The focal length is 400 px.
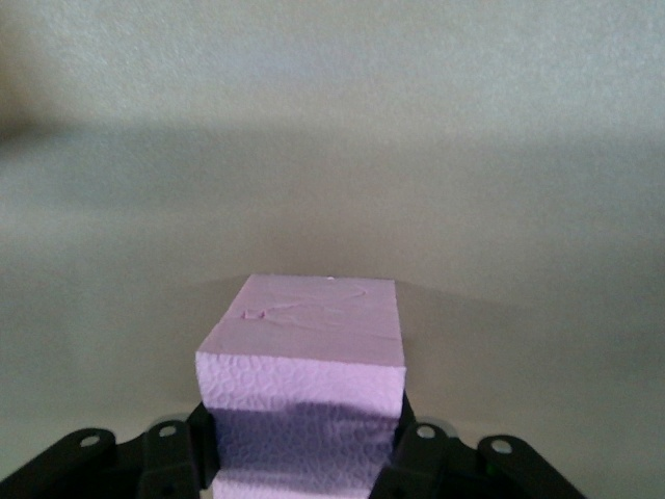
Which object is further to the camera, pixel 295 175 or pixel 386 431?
pixel 295 175

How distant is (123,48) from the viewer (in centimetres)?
14.5

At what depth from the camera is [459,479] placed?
103 mm

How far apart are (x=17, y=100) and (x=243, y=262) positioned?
4.17 inches

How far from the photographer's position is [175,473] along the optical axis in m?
0.088

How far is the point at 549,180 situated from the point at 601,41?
0.048m

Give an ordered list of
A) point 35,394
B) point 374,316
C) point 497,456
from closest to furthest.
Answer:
1. point 497,456
2. point 374,316
3. point 35,394

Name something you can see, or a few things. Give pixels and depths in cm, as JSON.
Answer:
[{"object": "pale pink block", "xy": [300, 374], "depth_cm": 11.4}]

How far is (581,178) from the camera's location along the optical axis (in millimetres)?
150

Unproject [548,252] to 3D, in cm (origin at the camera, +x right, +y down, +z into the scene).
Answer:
(8.5, -0.1, 16.0)

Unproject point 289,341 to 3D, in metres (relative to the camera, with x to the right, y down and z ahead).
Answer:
(-0.014, 0.026, 0.121)

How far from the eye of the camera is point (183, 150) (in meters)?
0.156

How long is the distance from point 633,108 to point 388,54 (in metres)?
0.088

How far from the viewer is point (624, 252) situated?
15.8 cm

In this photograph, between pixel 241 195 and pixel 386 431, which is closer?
pixel 386 431

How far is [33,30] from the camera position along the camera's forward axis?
145mm

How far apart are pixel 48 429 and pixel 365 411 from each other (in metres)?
0.193

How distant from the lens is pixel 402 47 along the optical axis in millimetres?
139
